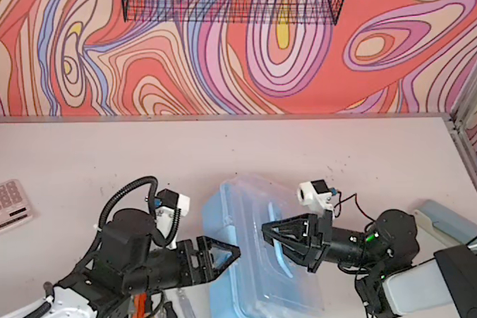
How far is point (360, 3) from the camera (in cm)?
105.6
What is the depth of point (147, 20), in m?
1.095
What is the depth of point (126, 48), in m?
1.135
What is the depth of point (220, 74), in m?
1.200
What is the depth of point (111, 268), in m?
0.670
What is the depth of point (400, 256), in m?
0.719
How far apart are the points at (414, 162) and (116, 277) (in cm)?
79.0
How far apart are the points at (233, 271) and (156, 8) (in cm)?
56.2
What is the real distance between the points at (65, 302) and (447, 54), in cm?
99.6
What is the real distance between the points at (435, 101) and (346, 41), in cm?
31.3
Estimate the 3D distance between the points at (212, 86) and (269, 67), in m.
0.140
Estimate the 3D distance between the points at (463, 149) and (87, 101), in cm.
90.3
